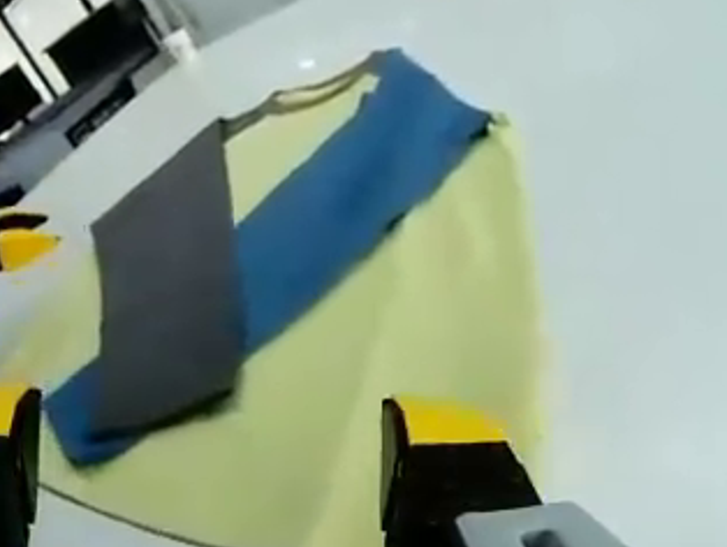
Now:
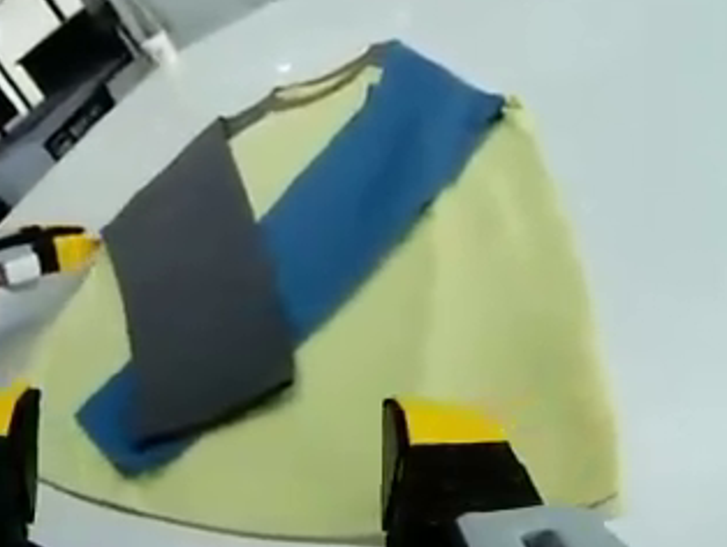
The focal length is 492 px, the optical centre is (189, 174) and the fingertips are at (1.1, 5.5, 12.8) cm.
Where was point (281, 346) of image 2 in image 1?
[236, 353]
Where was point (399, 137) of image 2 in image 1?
[380, 150]
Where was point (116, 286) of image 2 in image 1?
[97, 281]
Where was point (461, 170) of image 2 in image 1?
[437, 186]
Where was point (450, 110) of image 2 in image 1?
[434, 124]
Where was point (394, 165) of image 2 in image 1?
[370, 178]
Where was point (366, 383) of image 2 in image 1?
[309, 398]
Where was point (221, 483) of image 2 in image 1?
[161, 482]
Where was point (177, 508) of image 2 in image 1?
[116, 504]
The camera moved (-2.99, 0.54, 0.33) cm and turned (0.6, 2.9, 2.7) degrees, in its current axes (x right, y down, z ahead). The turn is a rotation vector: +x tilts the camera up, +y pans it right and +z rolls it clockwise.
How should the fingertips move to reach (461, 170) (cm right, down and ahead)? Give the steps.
Match in image 1: (437, 186)
Lens distortion: too large to triangulate
Depth by eye ≈ 24.8 cm
Right of the camera ≈ 15.4 cm
Down from the camera ≈ -0.2 cm
Offset = (right, down, depth) - fingertips = (15.4, -0.2, 24.8) - (1.1, 5.5, 12.8) = (14.3, -5.7, 12.0) cm
Would closing now pinch that exact spot? no
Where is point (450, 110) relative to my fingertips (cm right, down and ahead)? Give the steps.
Match in image 1: (434, 124)
Lens distortion: too large to triangulate
Depth by eye ≈ 28.4 cm
Right of the camera ≈ 16.8 cm
Down from the camera ≈ -4.2 cm
Offset = (right, down, depth) - fingertips = (16.8, -4.2, 28.4) - (1.1, 5.5, 12.8) = (15.7, -9.7, 15.6) cm
Would closing now pinch that exact spot? no
